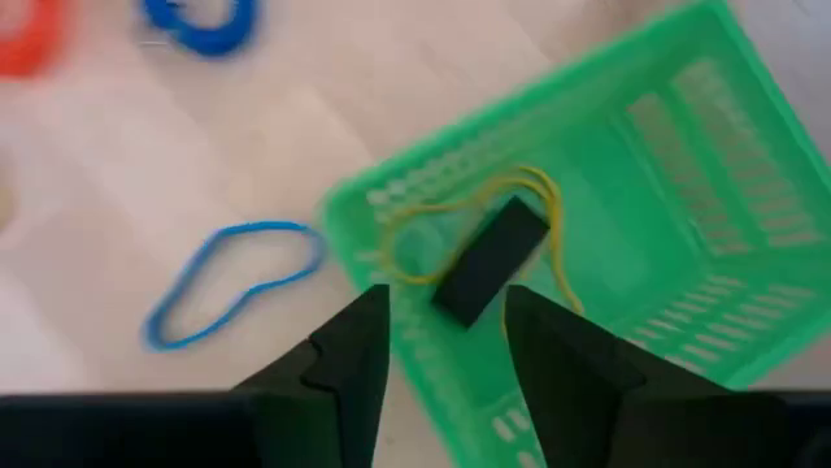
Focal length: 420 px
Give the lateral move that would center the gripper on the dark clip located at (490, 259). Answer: Right 2.1 centimeters
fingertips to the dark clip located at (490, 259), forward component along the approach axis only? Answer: 6.3 centimeters
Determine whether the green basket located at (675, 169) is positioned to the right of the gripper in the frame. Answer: Yes
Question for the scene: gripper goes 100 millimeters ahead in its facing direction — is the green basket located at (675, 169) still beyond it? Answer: No
